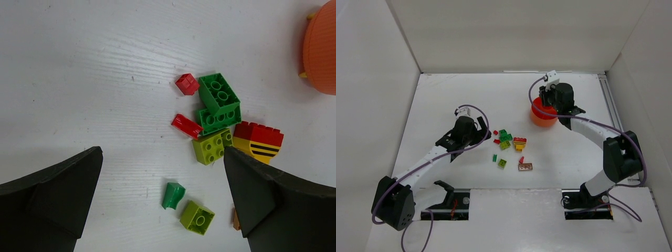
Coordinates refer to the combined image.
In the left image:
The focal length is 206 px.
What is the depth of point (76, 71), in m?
0.194
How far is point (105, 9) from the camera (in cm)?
19.7
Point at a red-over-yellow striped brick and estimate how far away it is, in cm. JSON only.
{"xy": [258, 144], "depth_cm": 27.0}
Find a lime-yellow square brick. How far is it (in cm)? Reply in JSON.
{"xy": [197, 216], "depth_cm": 26.0}
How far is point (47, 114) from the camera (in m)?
0.189
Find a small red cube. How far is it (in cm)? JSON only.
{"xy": [187, 84], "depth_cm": 23.0}
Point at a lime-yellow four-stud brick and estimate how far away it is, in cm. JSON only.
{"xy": [211, 146], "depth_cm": 24.8}
